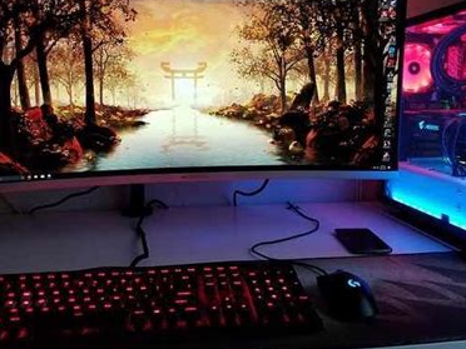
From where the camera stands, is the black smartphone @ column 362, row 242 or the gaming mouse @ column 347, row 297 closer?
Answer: the gaming mouse
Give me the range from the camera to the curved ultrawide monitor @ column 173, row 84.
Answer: about 1.100 metres
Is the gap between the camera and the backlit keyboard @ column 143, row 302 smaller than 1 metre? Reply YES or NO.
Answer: YES
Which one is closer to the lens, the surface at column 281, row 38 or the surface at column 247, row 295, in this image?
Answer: the surface at column 247, row 295
